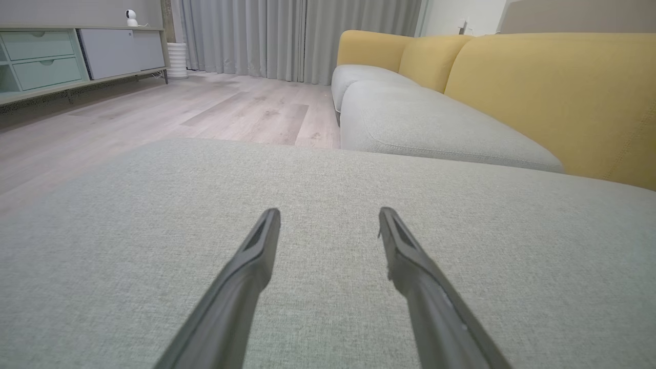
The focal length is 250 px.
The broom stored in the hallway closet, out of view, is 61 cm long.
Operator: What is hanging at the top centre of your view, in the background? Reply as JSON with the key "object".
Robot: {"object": "curtains"}
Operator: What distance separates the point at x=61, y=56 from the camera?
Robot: About 1.40 meters
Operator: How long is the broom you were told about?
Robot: The broom is 61 cm long.
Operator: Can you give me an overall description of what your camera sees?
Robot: I'm looking across a light grey upholstered seat in a room with pale wood-look flooring, with my two gripper fingers in the foreground. More grey seating with a yellow backrest runs along the right. Grey curtains hang at the back, and a low storage unit stands on the left.
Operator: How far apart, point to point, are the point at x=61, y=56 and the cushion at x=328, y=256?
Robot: About 2.19 meters
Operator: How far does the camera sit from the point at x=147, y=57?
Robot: About 2.14 meters
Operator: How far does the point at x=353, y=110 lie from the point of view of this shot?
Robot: About 1.02 meters
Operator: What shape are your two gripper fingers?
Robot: Long and narrow, tapering towards the tips
